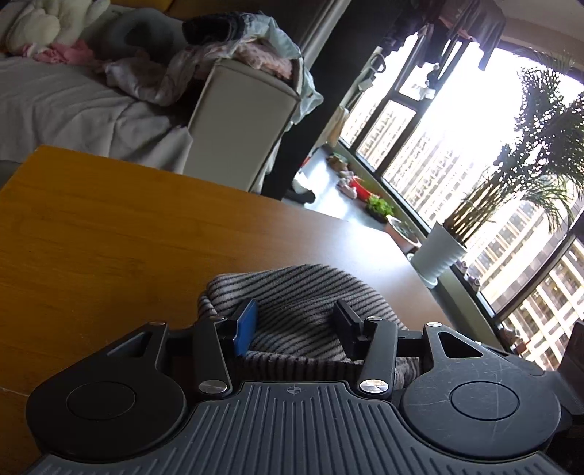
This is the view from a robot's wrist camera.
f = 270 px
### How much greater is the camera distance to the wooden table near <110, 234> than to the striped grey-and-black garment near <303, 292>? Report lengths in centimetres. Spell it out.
Three centimetres.

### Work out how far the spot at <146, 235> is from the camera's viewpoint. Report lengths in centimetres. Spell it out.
Twenty-one centimetres.

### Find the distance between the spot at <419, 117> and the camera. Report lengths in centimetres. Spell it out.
Two hundred forty-six centimetres.

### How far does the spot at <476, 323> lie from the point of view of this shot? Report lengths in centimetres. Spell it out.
One hundred fifty-five centimetres.

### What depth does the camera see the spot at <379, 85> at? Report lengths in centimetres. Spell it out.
Three hundred sixteen centimetres.

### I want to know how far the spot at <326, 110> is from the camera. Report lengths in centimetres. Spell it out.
One hundred eighteen centimetres.

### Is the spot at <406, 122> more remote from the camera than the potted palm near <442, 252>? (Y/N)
Y.

